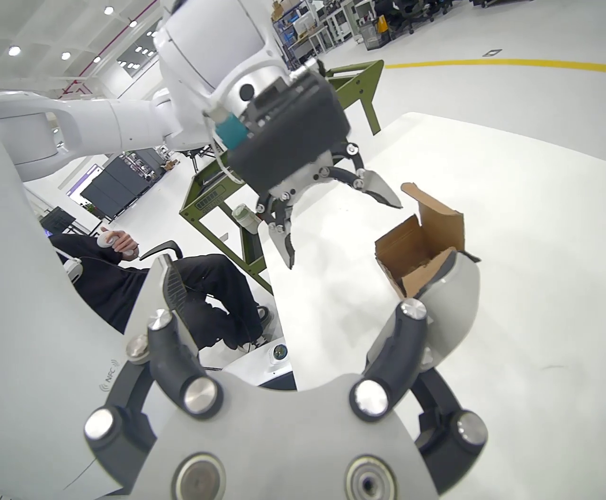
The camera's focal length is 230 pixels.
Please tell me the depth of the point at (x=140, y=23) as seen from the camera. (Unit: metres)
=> 4.83
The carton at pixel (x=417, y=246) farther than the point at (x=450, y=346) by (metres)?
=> 0.26
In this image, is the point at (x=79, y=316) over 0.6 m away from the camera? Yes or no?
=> no
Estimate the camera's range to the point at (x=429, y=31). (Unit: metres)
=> 2.89
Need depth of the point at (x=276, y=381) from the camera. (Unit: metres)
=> 0.65
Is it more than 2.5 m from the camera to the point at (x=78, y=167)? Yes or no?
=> yes
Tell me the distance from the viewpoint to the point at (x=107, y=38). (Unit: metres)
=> 4.76
